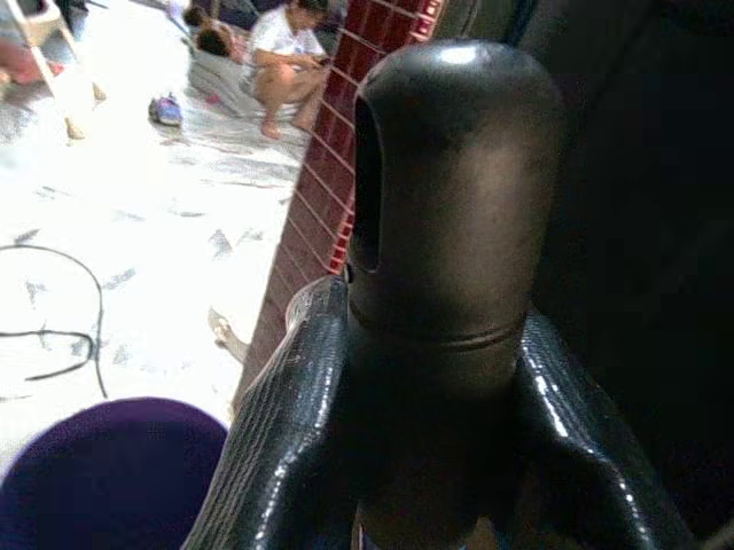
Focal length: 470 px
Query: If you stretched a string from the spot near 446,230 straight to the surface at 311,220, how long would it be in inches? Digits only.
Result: 26.6
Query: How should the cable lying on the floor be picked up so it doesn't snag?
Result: Grip it gently and lift slowly
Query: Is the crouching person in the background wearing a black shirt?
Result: No, the crouching person's shirt is white.
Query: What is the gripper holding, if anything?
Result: Nothing that can be seen clearly
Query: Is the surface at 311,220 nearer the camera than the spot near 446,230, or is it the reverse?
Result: spot near 446,230
